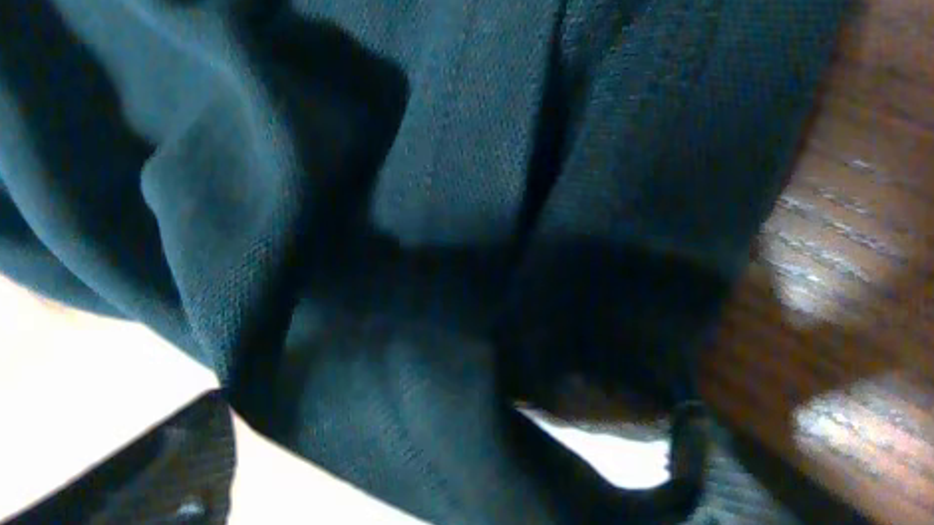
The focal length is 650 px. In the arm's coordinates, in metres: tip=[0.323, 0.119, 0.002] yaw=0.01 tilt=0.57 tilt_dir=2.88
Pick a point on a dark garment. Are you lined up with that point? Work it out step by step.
Dark garment: pixel (350, 110)
Where the gripper would land: (455, 444)
Error right in the image ≈ -0.028 m
Error up in the image ≈ 0.045 m
Image right, in the arm's axes = (cos(yaw), sin(yaw)) = (cos(0.01), sin(0.01)) = (1.000, 0.010)
Image up, in the arm's axes = (-sin(yaw), cos(yaw)) = (-0.010, 1.000)
Move = error right × image right + error up × image up = -0.028 × (1.000, 0.010) + 0.045 × (-0.010, 1.000) = (-0.028, 0.045) m
Goal = tip + move = (0.323, 0.119) + (-0.028, 0.045) = (0.295, 0.164) m
Length of the move = √((-0.028)² + 0.045²) = 0.053 m
Lined up (within 0.02 m)? 0.053 ≥ 0.02, so no
